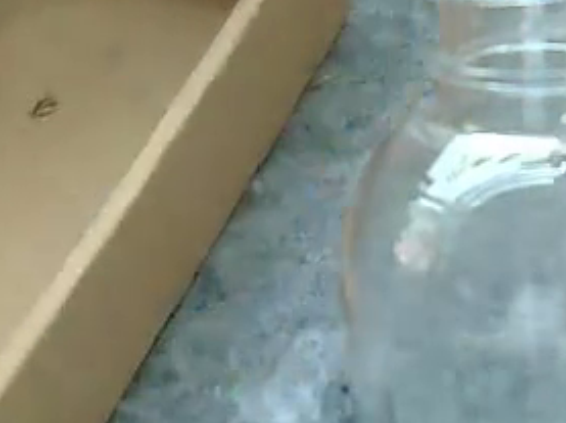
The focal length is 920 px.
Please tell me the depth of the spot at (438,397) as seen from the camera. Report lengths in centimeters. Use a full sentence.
From the viewpoint of this photo, the spot at (438,397) is 10.4 cm away.
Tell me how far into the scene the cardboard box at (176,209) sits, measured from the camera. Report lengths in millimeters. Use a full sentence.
Seen from the camera, the cardboard box at (176,209) lies at a depth of 206 mm.
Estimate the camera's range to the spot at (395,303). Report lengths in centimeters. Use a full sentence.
From the lens, the spot at (395,303) is about 10.4 cm away.
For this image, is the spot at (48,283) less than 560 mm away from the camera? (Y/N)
Y.
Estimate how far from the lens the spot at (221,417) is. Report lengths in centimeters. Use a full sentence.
From the viewpoint of this photo, the spot at (221,417) is 20.5 cm away.
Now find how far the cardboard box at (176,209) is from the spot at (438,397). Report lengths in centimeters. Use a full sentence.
The direct distance between the spot at (438,397) and the cardboard box at (176,209) works out to 11.2 cm.
